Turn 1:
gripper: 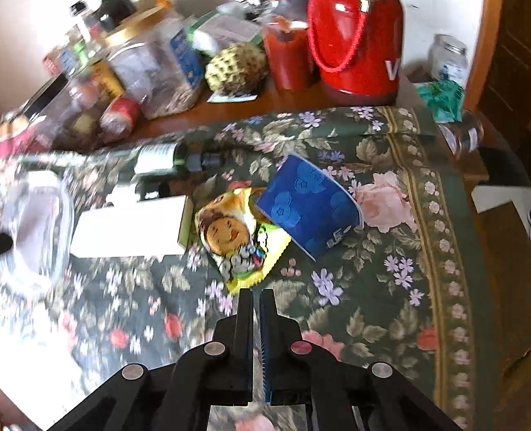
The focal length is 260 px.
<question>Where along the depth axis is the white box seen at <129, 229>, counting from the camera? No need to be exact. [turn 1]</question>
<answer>The camera is 23cm from the white box seen at <129, 229>.</answer>
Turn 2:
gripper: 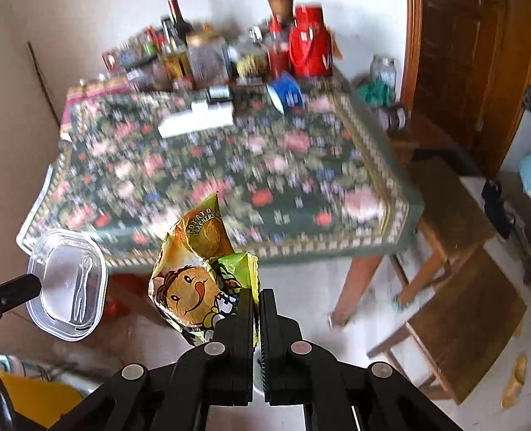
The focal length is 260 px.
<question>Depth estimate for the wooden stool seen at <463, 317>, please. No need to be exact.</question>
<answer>Roughly 43cm.</answer>
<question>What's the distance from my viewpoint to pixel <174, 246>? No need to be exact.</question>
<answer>That's 14cm.</answer>
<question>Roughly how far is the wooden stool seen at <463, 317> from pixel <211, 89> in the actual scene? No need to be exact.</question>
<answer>It comes to 76cm.</answer>
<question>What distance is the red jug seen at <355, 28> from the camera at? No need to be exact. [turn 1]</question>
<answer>The camera is 19cm from the red jug seen at <355, 28>.</answer>
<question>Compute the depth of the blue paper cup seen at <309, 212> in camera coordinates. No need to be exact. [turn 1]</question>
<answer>The blue paper cup seen at <309, 212> sits about 15cm away.</answer>
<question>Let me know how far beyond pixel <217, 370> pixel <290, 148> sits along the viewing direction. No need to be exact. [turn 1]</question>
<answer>Around 19cm deeper.</answer>
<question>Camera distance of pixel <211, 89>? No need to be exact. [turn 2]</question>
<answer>Its depth is about 50cm.</answer>
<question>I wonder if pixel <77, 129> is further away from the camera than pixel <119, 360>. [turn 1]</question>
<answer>Yes.</answer>
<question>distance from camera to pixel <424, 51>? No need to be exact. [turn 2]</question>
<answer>Depth: 136cm.</answer>
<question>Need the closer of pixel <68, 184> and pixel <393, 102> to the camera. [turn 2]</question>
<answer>The nearer one is pixel <68, 184>.</answer>
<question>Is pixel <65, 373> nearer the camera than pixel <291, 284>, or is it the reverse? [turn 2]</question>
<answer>The nearer one is pixel <65, 373>.</answer>
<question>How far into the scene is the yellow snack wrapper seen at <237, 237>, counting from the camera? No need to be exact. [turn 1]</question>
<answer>It's about 19cm away.</answer>
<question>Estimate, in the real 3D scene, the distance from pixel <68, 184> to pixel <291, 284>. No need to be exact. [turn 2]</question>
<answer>About 86cm apart.</answer>
